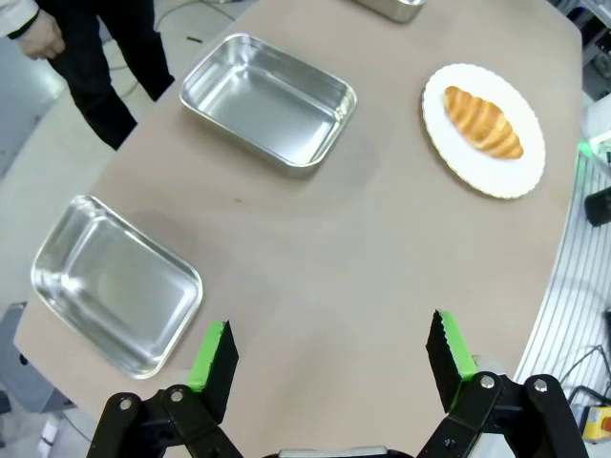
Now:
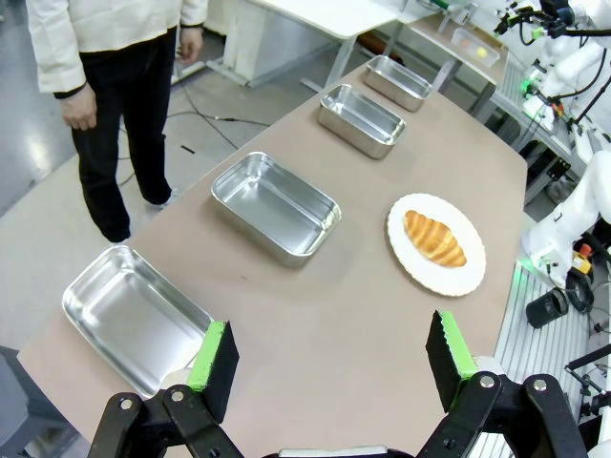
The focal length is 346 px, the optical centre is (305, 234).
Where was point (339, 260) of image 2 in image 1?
[362, 160]
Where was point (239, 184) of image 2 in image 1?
[222, 78]
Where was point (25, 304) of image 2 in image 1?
hidden
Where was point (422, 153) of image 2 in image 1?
[459, 14]
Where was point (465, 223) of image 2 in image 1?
[519, 102]
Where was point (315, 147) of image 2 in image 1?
[320, 16]
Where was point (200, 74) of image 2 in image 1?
out of view
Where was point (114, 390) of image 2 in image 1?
[109, 362]
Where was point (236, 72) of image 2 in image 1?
out of view
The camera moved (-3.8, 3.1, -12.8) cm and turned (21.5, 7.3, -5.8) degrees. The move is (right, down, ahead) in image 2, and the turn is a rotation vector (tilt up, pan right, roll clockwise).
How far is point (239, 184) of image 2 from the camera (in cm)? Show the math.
Same point in image 1: (222, 78)
Lens distortion: too large to triangulate
Estimated depth ≈ 56.5 cm
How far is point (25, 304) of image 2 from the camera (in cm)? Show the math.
Same point in image 1: hidden, so can't triangulate
Estimated depth ≈ 110.8 cm
